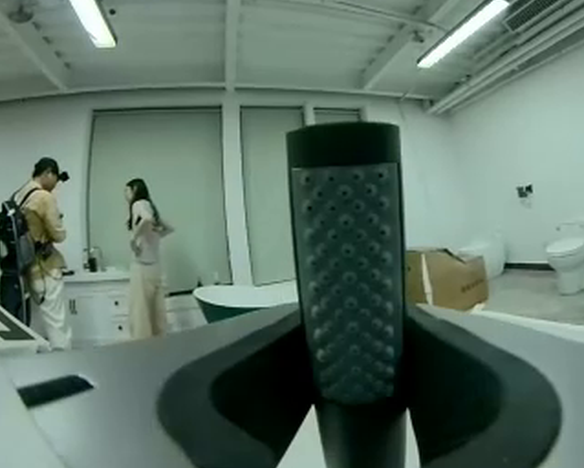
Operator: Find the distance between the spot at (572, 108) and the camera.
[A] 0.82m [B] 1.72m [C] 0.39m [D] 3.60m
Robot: B
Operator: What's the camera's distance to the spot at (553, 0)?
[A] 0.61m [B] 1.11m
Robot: B
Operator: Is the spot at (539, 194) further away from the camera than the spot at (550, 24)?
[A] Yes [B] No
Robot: A
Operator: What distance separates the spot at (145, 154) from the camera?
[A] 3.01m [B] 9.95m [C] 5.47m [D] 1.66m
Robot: A
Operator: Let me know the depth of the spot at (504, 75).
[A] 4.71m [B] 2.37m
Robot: B
